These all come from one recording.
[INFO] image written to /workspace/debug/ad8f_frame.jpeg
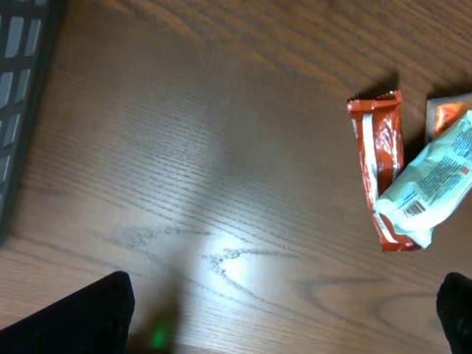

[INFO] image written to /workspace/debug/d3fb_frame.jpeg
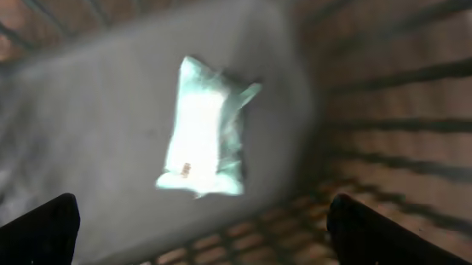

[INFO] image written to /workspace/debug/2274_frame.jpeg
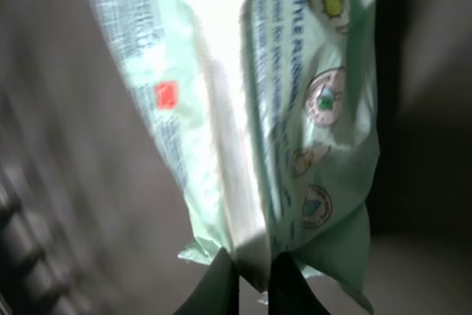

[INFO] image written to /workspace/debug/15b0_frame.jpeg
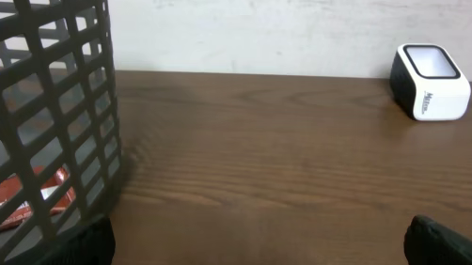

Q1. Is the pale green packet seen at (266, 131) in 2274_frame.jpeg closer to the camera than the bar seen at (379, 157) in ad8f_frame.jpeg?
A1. Yes

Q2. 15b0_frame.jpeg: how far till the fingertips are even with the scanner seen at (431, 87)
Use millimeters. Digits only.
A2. 355

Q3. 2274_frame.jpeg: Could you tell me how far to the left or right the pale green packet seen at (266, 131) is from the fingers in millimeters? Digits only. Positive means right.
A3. 5

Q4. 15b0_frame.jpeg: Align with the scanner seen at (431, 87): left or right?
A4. right

